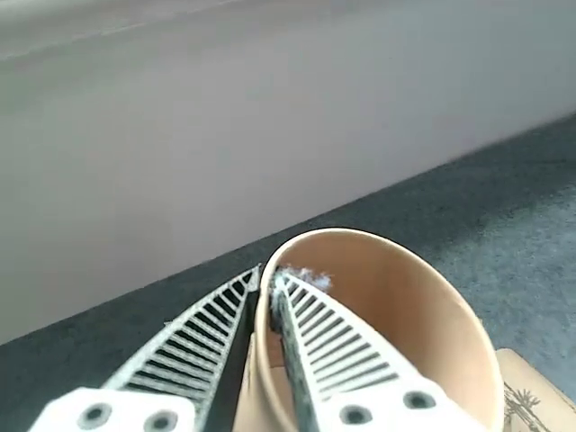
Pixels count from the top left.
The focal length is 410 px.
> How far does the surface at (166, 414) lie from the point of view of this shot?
Maybe 2.8 in.
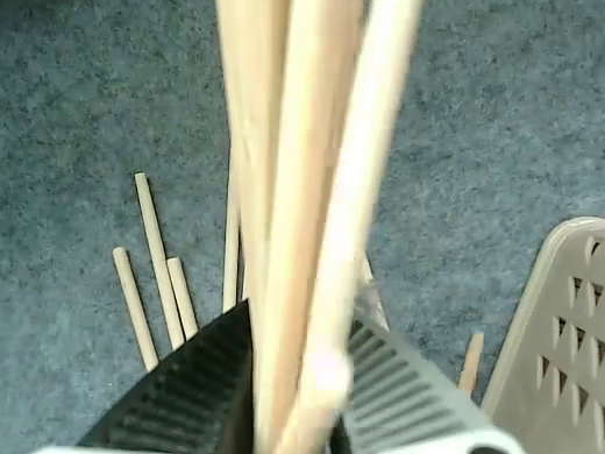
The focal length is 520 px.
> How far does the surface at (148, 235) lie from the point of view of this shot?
Maybe 9.1 in.
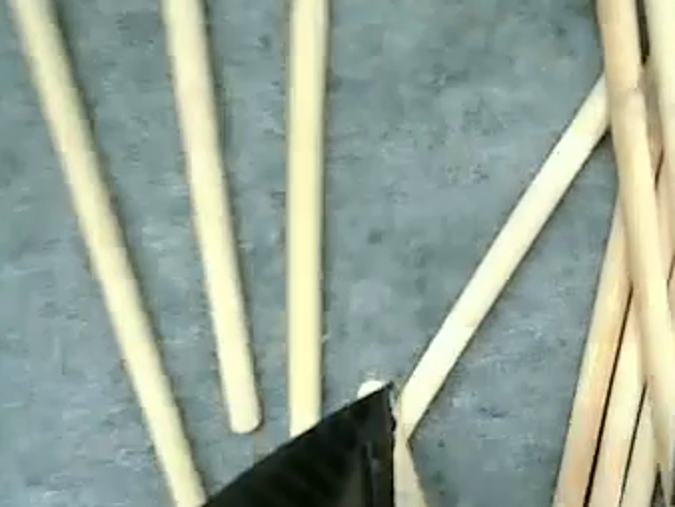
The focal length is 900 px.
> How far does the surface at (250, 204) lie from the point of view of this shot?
Maybe 6.3 in.
